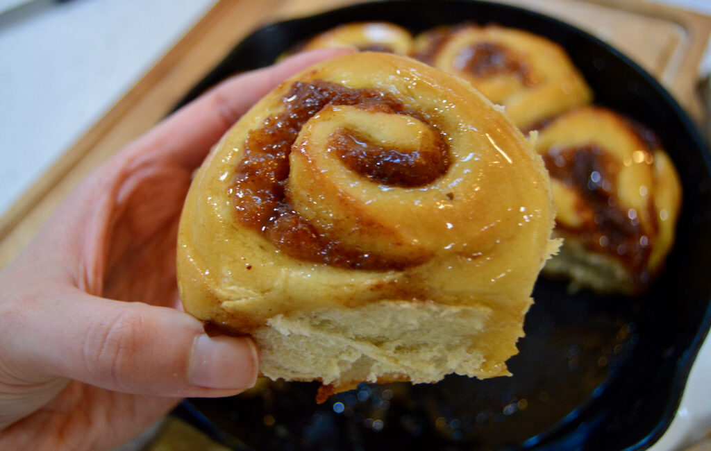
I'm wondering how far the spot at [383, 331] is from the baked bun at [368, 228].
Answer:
2.7cm
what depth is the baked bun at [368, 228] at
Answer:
12.8cm
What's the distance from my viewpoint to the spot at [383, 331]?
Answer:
14.1cm
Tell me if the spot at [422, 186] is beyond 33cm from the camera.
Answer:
no
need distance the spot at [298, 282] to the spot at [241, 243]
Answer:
1.6cm
